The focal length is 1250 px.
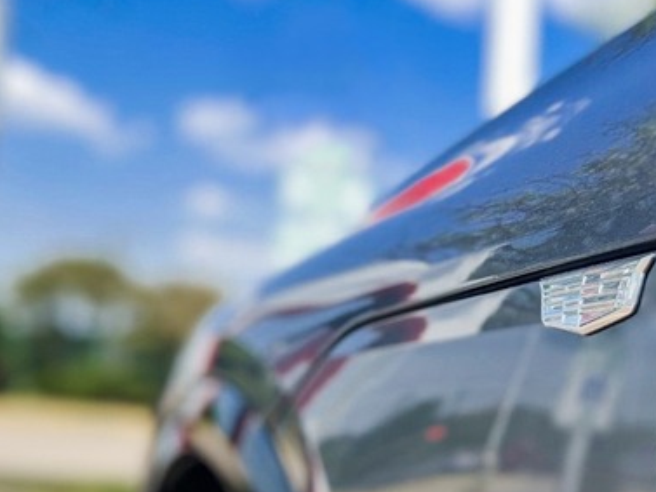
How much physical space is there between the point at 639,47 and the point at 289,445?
0.84 m

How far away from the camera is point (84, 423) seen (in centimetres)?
1905

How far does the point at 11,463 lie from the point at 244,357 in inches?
451

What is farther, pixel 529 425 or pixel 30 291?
pixel 30 291

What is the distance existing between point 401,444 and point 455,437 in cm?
15

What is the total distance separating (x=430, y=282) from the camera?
1.61 metres

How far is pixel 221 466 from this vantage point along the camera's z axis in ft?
7.29

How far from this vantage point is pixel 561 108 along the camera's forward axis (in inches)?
61.4

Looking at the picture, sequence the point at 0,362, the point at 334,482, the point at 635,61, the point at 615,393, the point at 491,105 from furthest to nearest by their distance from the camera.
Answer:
1. the point at 0,362
2. the point at 491,105
3. the point at 334,482
4. the point at 635,61
5. the point at 615,393

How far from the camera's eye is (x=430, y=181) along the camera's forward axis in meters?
1.84

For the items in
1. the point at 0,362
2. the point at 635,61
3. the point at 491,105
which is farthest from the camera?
the point at 0,362

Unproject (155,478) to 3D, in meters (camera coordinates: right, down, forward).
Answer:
(-0.38, 0.51, 2.73)

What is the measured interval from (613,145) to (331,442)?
0.68m

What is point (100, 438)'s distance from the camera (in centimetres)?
1678

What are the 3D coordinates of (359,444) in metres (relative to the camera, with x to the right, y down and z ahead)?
(0.04, 0.28, 1.73)

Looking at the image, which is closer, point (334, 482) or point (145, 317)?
point (334, 482)

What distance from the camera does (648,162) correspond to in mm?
1259

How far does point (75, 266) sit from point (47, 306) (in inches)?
46.1

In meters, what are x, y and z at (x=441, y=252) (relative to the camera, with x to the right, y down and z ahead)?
(0.15, 0.01, 1.61)

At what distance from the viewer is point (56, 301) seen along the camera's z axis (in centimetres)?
2104

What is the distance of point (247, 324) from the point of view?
238 centimetres

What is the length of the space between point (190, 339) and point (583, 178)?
5.37 ft
